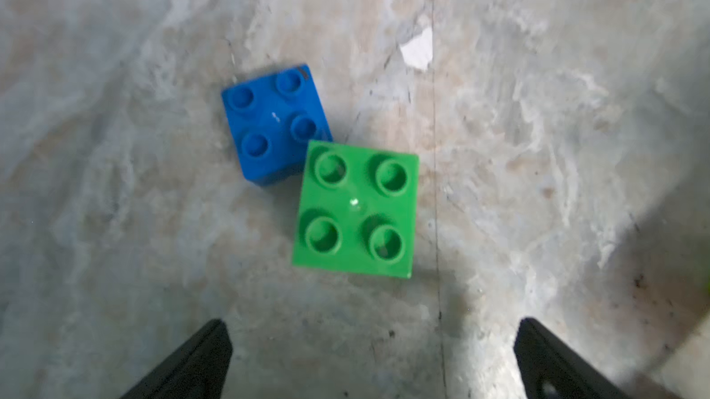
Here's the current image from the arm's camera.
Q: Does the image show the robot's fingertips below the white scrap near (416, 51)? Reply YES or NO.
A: YES
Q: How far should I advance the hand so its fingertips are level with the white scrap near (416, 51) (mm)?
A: 82
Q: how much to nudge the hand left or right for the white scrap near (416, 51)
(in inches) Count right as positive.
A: +0.8
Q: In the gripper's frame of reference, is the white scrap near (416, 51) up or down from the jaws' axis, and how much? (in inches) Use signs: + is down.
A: -2.6
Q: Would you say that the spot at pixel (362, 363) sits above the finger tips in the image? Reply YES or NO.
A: NO
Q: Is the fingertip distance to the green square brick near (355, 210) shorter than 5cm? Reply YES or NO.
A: YES
